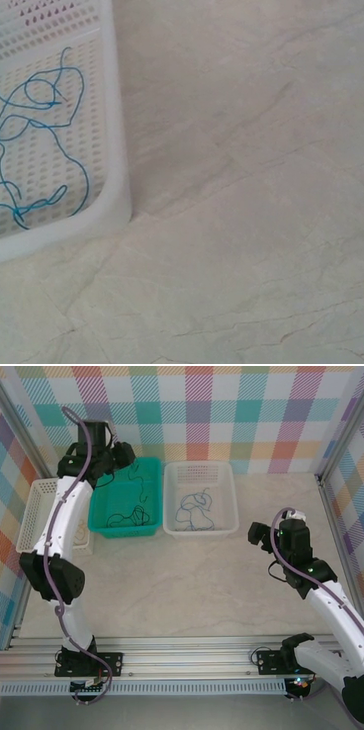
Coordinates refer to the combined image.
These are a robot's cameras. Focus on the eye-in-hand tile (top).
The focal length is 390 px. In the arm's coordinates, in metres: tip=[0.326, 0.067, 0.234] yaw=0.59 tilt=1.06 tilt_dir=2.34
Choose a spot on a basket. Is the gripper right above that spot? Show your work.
Basket: at (118, 127)
Spot straight below the gripper: (278, 353)
Error right in the picture ~ -0.084 m
Error up in the picture ~ 0.139 m
Picture right, in the arm's axes = (cos(yaw), sin(yaw)) = (cos(0.59), sin(0.59)) = (0.831, 0.556)
Picture up, in the arm's axes = (-sin(yaw), cos(yaw)) = (-0.556, 0.831)
Move = error right * picture right + error up * picture up = -0.084 * (0.831, 0.556) + 0.139 * (-0.556, 0.831) = (-0.147, 0.069) m
Target = tip + move = (0.326, 0.067) + (-0.147, 0.069) = (0.179, 0.136) m
Length of the move = sqrt((-0.147)**2 + 0.069**2) = 0.162 m
Lined up (within 0.02 m)? 0.162 >= 0.02, so no
